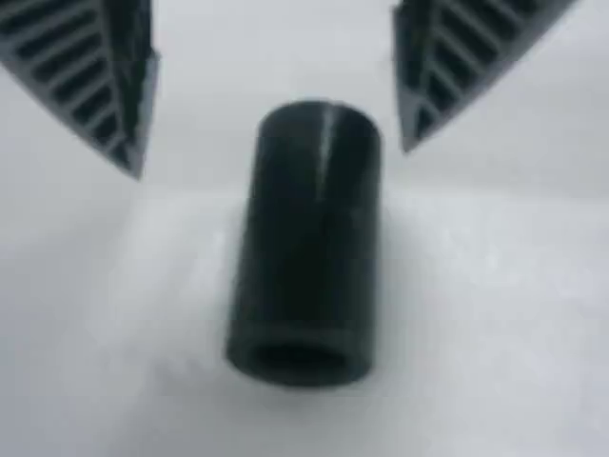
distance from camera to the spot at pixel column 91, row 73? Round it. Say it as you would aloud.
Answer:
ten centimetres
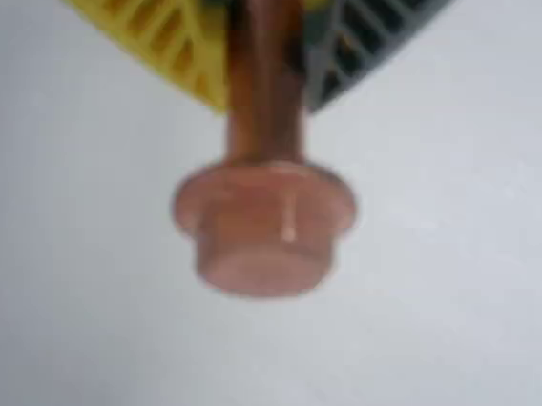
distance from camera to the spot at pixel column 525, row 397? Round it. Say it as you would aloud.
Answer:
twenty-two centimetres
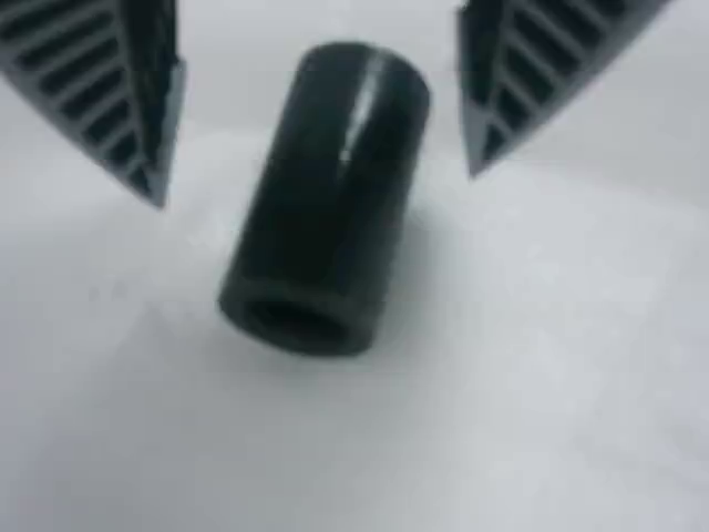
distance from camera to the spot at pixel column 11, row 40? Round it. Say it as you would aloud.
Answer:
eight centimetres
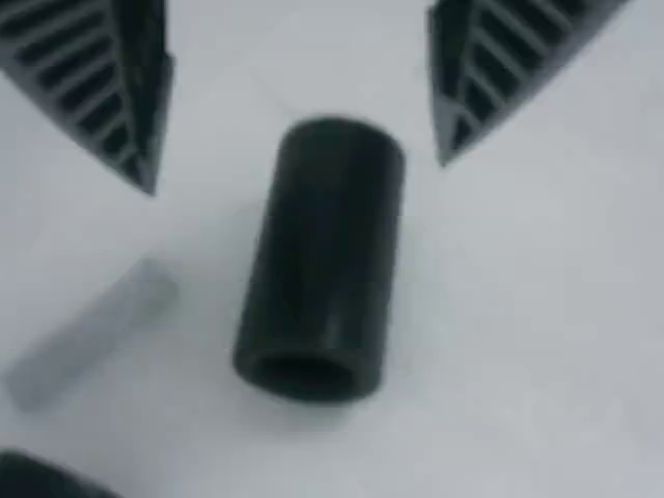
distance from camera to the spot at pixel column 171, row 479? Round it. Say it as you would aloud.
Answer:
twenty-two centimetres
